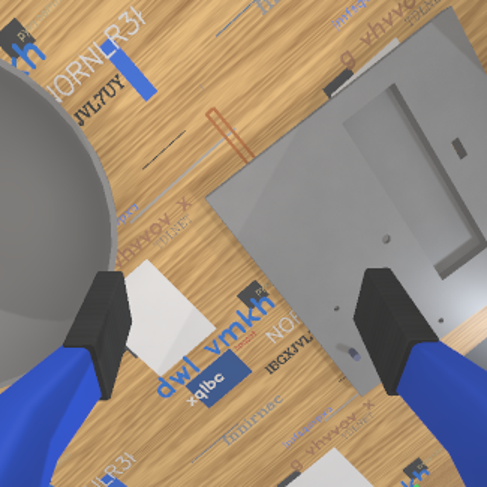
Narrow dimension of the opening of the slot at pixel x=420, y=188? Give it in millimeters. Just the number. 43
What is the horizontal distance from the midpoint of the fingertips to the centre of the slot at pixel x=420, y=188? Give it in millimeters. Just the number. 146
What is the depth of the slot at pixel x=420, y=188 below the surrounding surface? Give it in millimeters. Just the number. 8
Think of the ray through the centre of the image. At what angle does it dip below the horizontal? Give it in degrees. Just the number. 73
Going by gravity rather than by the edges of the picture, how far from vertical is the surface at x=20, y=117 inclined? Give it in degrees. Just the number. 42
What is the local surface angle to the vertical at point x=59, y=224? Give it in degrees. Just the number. 77
